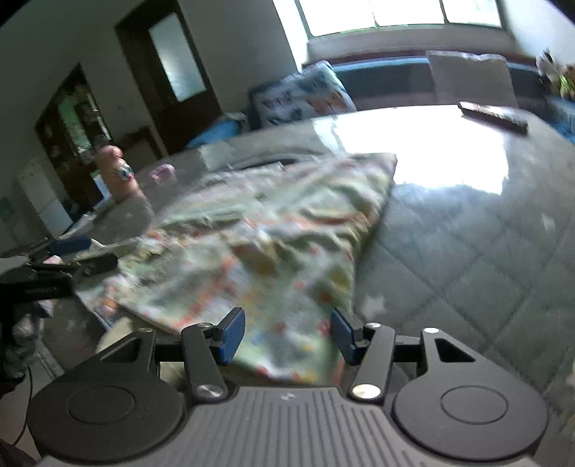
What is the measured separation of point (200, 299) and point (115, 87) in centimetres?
324.9

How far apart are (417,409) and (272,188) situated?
0.345m

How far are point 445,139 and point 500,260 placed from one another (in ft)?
0.902

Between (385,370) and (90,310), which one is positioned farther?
(90,310)

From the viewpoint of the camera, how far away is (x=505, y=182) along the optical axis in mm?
230

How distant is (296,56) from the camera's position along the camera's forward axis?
1723mm

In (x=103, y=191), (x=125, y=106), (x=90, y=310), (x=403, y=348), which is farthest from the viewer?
(x=103, y=191)

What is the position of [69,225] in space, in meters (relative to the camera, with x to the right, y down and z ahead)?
(-3.826, -0.413, 3.490)

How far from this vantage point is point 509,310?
0.132 meters

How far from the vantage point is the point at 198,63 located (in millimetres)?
1839

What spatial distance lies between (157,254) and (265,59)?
2060mm

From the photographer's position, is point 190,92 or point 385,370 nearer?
point 385,370

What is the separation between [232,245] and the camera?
0.255 m

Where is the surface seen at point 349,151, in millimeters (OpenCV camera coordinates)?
(97, -156, 398)

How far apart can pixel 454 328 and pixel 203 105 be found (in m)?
2.764

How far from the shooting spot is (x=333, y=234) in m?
0.222

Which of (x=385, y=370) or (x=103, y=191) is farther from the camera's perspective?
(x=103, y=191)

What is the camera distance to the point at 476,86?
3.748ft

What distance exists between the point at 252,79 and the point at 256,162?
1860mm

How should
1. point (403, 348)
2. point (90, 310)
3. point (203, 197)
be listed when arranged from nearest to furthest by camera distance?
point (403, 348) < point (90, 310) < point (203, 197)

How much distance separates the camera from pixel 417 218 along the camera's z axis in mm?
232

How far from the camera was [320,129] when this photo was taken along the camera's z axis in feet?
1.757

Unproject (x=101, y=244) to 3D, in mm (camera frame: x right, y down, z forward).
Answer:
(-351, -9, 412)
